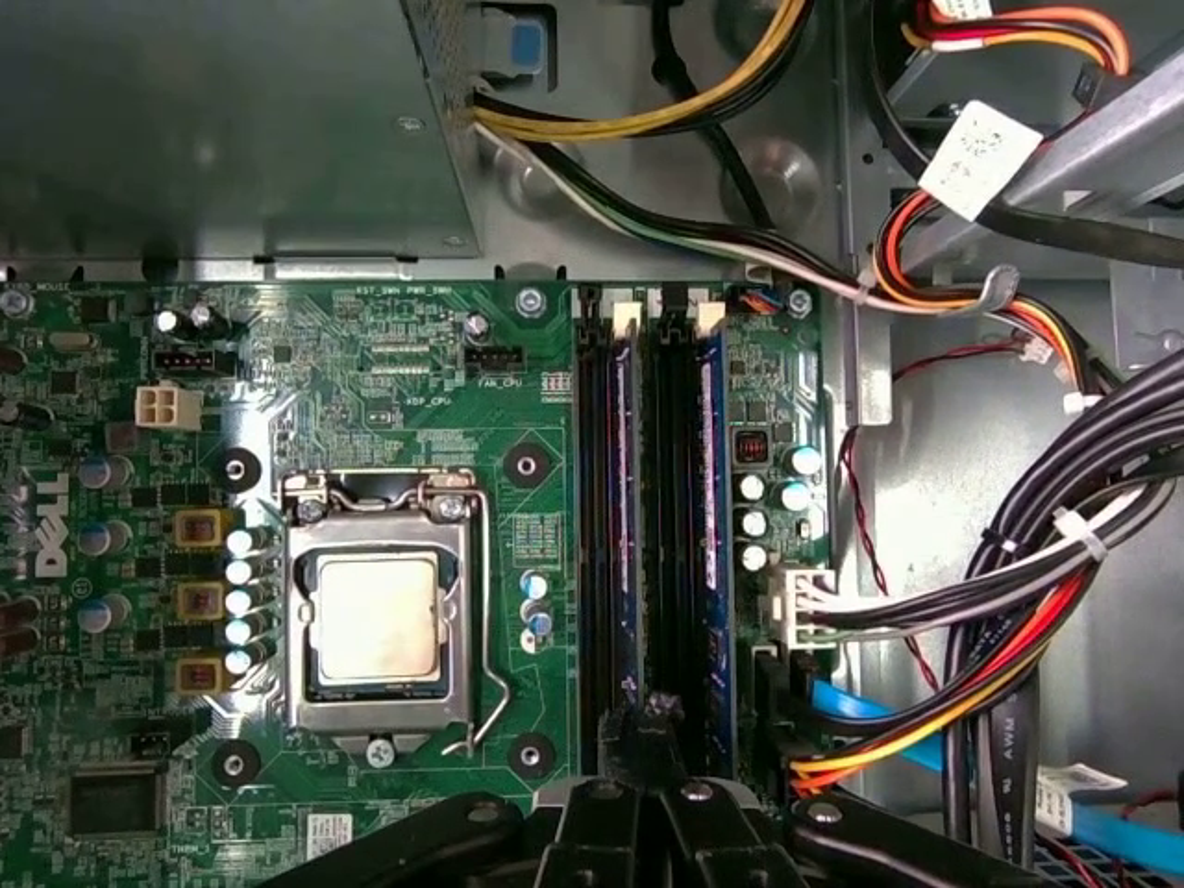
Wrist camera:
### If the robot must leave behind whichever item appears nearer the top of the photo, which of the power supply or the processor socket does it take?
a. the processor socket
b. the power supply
a

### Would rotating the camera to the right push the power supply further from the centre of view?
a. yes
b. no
a

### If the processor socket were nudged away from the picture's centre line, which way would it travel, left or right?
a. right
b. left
b

